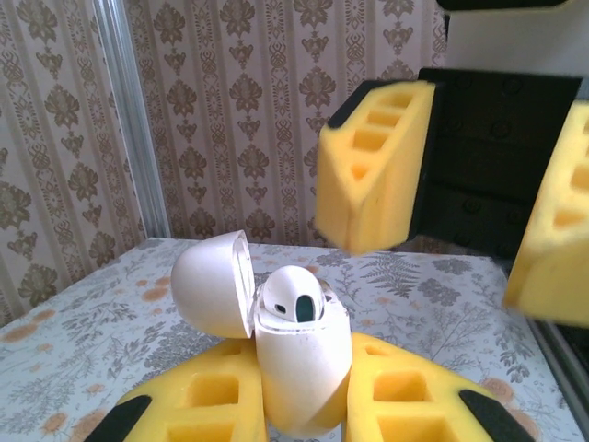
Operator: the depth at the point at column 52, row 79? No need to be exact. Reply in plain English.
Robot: The range from the camera to the point at column 52, row 79 is 598 mm.
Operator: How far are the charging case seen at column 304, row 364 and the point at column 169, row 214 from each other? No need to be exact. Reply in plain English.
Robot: The segment joining the charging case seen at column 304, row 364 and the point at column 169, row 214 has a length of 833 mm.
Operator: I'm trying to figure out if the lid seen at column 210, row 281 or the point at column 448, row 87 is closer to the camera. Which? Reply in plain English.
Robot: Between the point at column 448, row 87 and the lid seen at column 210, row 281, the nearer to the camera turns out to be the lid seen at column 210, row 281.
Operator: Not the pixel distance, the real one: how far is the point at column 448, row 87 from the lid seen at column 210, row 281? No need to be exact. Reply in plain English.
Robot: Straight-line distance, the point at column 448, row 87 to the lid seen at column 210, row 281: 113 mm.
